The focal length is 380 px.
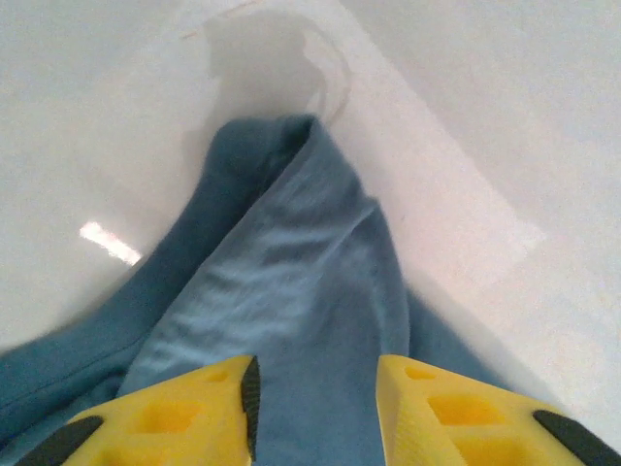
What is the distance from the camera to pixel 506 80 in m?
0.128

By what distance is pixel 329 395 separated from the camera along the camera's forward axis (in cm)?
16.4

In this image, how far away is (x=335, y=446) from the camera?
0.577ft

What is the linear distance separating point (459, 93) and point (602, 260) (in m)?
0.103

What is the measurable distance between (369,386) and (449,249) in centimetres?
6.8

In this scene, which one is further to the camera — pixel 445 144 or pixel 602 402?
pixel 602 402

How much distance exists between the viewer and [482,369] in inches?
7.06

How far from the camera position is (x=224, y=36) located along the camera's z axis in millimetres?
113

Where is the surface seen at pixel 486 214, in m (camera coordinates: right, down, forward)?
(0.068, -0.007, 0.148)

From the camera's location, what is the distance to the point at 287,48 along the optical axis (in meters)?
0.116

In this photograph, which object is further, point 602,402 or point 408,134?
point 602,402

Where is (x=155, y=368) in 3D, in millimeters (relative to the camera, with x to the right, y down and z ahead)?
(-55, 48, 135)

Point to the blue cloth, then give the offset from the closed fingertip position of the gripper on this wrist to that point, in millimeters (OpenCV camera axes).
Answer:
(292,282), offset (-8, -18, 34)

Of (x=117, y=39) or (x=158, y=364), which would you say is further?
(x=158, y=364)

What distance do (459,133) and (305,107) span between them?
0.182 ft

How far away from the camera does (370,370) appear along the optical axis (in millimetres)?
160

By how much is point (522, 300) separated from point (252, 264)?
4.89 inches

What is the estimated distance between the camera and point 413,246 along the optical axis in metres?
0.149
